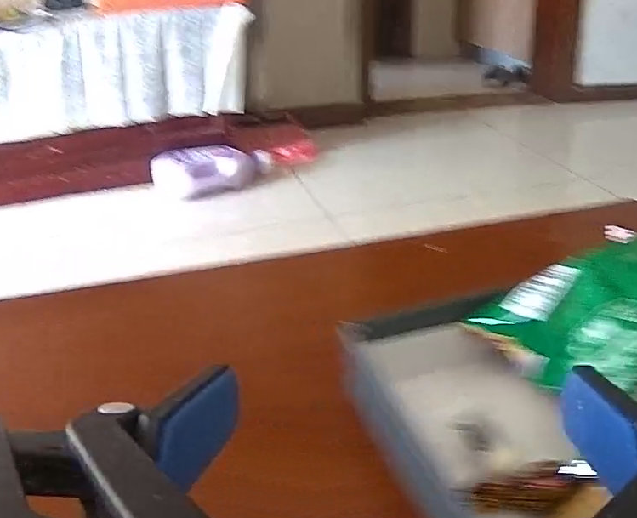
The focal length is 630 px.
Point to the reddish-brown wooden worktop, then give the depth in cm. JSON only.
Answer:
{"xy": [64, 341], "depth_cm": 36.3}

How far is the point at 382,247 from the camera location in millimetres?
459

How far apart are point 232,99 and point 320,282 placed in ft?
4.795

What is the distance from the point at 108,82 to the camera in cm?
166.5

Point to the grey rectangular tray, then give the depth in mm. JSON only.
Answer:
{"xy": [395, 443], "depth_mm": 256}

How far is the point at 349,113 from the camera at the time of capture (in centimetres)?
236.6

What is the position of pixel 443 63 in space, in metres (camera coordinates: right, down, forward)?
(0.697, -1.114, 3.443)

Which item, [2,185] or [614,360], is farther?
[2,185]

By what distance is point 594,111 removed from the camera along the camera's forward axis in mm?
2575

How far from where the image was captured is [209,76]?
1.732m

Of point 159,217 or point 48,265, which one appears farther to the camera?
point 159,217

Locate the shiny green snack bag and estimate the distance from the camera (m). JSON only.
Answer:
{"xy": [625, 333], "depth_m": 0.240}

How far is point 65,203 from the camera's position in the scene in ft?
5.768

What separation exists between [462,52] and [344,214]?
2.543 meters

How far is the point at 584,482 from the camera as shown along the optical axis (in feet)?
0.737

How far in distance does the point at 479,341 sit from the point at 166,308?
0.637 feet

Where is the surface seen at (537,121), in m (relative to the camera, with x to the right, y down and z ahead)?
(0.871, -0.554, 2.401)

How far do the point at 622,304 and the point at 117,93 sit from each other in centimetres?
167.0

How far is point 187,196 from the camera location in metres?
1.747

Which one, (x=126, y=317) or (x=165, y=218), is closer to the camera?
(x=126, y=317)
